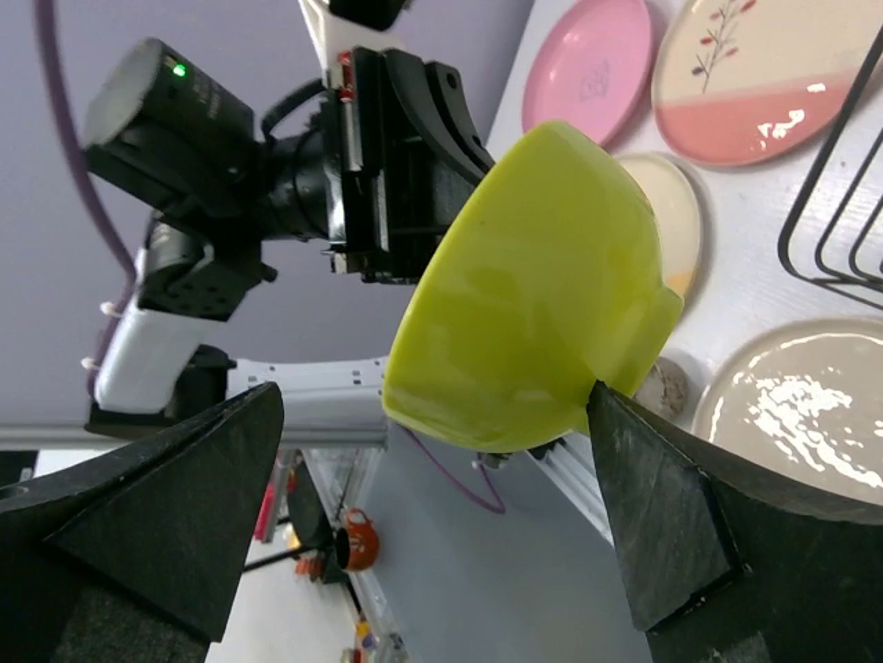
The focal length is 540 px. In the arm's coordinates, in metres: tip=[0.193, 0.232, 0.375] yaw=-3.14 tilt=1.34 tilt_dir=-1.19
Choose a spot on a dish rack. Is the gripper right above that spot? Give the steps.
Dish rack: pixel (832, 235)
Where the gripper would land: right of the image
Gap right in the image ≈ -0.038 m
Gap up in the image ≈ 0.151 m
Image right, in the arm's axes = (cos(yaw), sin(yaw)) = (cos(-3.14), sin(-3.14)) = (-1.000, -0.002)
Image up, in the arm's axes = (-sin(yaw), cos(yaw)) = (0.002, -1.000)
Move = gap right × image right + gap up × image up = -0.038 × (-1.000, -0.002) + 0.151 × (0.002, -1.000) = (0.038, -0.151) m
New position = tip + move = (0.193, 0.232) + (0.038, -0.151) = (0.231, 0.081) m
Distance to move = √(0.038² + (-0.151)²) = 0.156 m
Lined up (within 0.02 m)? 0.156 ≥ 0.02, so no
